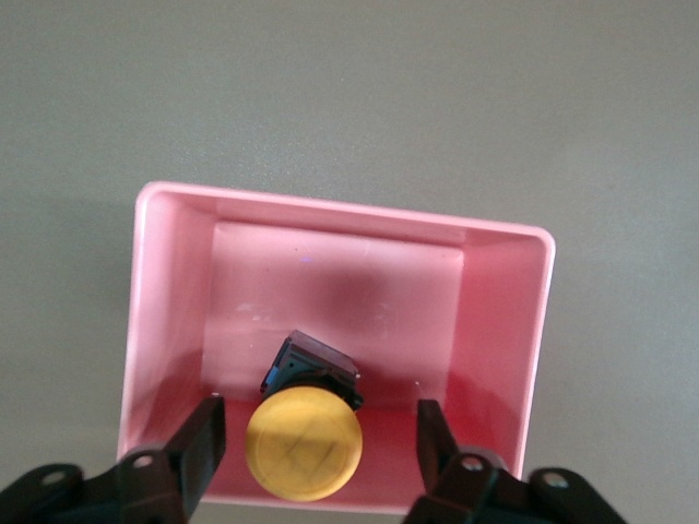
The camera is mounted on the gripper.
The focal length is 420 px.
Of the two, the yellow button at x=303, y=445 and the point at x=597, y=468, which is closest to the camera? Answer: yellow button at x=303, y=445
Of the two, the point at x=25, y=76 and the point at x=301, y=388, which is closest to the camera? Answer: point at x=301, y=388
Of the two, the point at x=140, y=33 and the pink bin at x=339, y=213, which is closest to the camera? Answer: pink bin at x=339, y=213
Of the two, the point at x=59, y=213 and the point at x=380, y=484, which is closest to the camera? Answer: point at x=380, y=484
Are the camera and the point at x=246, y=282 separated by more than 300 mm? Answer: no
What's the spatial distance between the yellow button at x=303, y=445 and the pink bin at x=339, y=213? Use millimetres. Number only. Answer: 79
